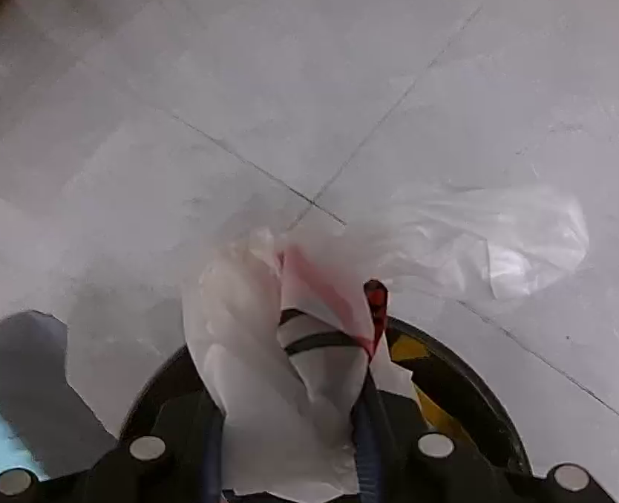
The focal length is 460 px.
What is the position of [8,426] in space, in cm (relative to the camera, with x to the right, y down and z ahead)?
(-25.9, 15.2, 31.3)

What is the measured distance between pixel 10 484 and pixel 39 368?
1.561ft

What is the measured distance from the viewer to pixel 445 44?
72.8 centimetres

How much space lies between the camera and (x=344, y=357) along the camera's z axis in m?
0.097

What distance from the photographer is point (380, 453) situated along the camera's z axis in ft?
0.254

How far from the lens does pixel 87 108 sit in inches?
42.45

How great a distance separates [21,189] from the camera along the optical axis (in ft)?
3.443

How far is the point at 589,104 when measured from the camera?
58.3 centimetres

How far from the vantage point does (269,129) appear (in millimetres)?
781

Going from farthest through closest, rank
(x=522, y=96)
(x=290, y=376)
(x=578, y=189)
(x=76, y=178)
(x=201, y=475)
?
(x=76, y=178) → (x=522, y=96) → (x=578, y=189) → (x=290, y=376) → (x=201, y=475)

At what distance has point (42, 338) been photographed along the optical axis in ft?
1.613

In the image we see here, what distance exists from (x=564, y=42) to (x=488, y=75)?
16.8cm

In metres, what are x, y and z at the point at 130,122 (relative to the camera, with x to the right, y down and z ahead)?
(-0.406, -0.295, 0.962)

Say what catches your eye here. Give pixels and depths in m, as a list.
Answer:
- crumpled white plastic bag [267,349]: 0.100 m

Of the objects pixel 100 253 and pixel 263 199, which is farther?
pixel 100 253

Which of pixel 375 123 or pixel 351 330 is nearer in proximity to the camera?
pixel 351 330

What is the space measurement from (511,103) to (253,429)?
0.682 metres

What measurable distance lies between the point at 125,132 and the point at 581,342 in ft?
3.145
